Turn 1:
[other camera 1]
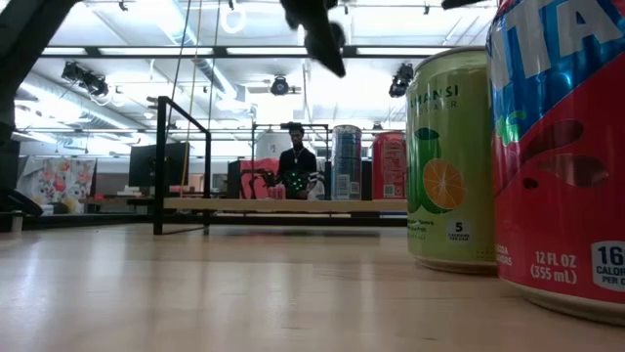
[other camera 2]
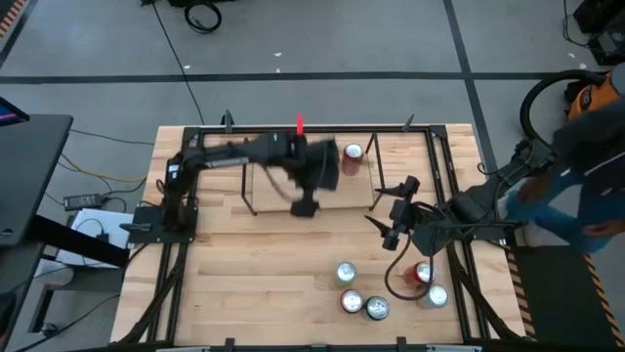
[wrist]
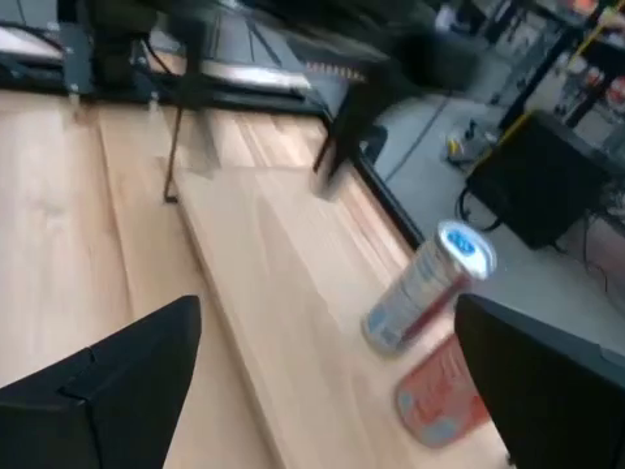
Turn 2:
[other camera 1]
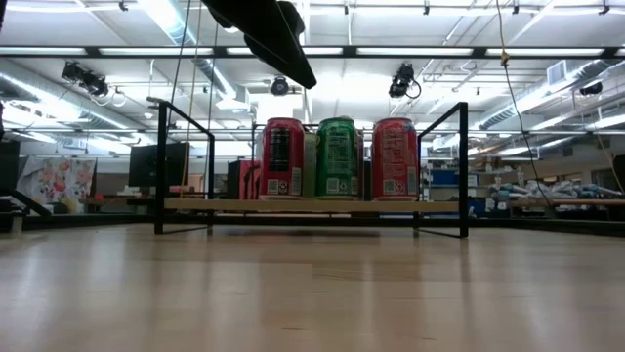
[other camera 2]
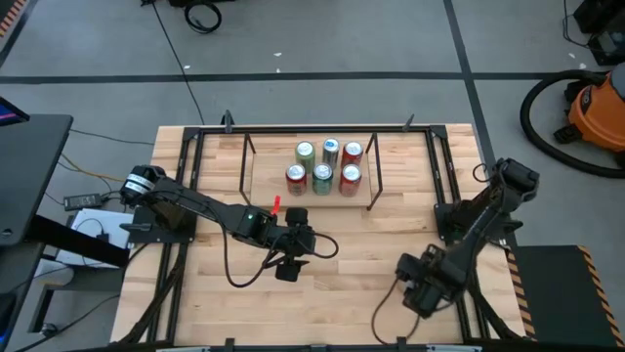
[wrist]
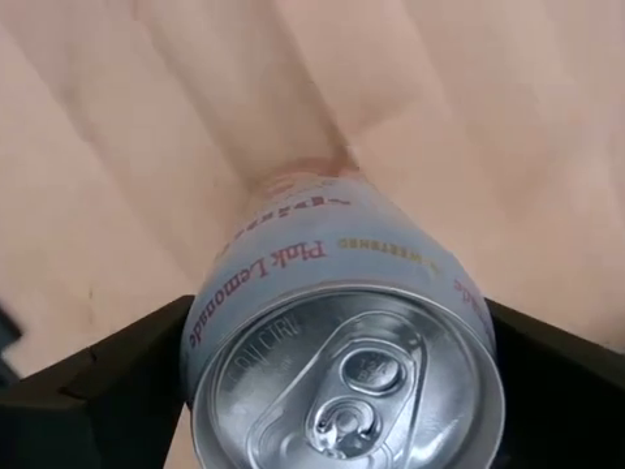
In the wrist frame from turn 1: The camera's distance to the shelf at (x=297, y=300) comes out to 413 mm.
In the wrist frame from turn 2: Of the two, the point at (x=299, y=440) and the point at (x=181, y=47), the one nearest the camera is the point at (x=299, y=440).
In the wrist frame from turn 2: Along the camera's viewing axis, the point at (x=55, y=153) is 168 mm out.
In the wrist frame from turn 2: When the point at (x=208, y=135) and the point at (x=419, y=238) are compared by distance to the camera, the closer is the point at (x=419, y=238).
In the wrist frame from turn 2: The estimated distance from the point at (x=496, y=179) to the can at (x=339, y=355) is 134 mm.
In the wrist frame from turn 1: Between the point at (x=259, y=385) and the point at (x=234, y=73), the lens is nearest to the point at (x=259, y=385).
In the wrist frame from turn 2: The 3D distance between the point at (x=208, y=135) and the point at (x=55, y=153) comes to 64 mm.
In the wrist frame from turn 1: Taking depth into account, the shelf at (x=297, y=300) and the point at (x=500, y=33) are 4843 mm apart.
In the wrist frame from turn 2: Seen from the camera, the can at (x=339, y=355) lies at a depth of 76 mm.
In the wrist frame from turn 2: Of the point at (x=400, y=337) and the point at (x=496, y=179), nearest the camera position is the point at (x=400, y=337).
